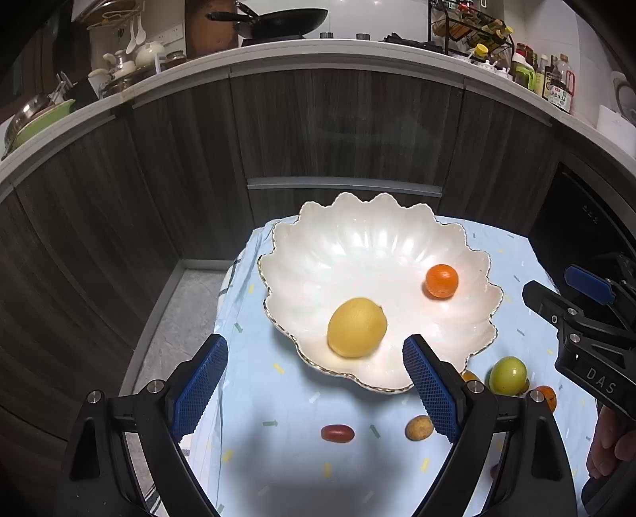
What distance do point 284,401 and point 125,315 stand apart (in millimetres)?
702

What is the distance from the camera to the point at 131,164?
56.2 cm

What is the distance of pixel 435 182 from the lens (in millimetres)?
617

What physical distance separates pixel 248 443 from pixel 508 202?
36.38 inches

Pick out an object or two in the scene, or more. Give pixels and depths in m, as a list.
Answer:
- small orange (442, 280): 0.269 m
- yellow lemon (357, 327): 0.222 m
- white scalloped bowl (358, 242): 0.357 m
- red date (336, 432): 0.186 m

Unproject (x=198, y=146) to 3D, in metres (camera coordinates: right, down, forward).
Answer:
(-0.336, -0.360, 0.578)

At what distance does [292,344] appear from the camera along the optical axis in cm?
26.0

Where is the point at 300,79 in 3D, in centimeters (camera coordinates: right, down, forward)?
(-3.4, -45.3, 44.6)

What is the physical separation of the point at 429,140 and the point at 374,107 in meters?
0.17

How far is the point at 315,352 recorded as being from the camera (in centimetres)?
21.9

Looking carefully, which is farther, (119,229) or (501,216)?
(501,216)

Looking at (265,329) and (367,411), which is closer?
(367,411)

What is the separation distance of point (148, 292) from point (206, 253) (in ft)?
0.93

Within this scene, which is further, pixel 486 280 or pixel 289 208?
pixel 289 208

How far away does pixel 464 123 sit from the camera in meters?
0.46

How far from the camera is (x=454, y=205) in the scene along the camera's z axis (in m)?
0.66

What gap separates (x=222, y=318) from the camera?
0.921 feet

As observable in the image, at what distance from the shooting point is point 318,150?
1.929ft
